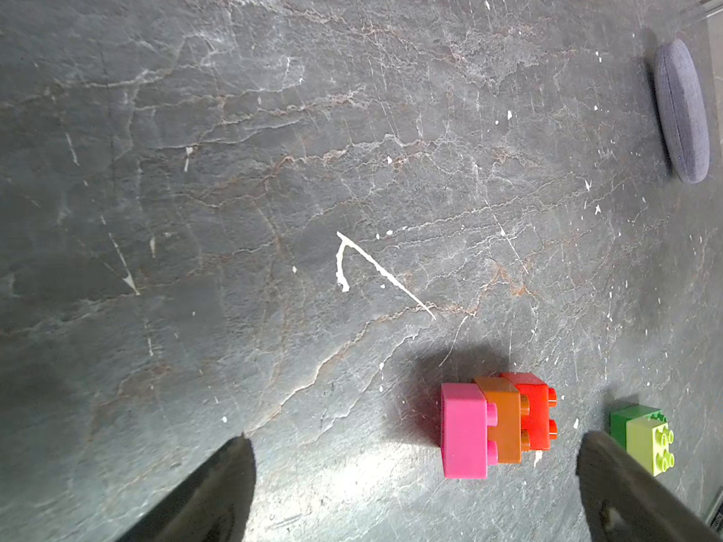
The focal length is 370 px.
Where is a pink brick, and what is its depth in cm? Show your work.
Position in the image: (468, 413)
Opposite edges: (441, 431), (486, 431)
Span in the image = 486 − 441 = 45 px
Physical span ≈ 2.0 cm
Distance from the camera = focal length × physical span / span in the image = 370 × 2.0 / 45 = 16.4 cm
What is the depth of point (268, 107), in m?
0.150
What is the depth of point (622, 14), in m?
0.403
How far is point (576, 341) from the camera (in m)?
0.289
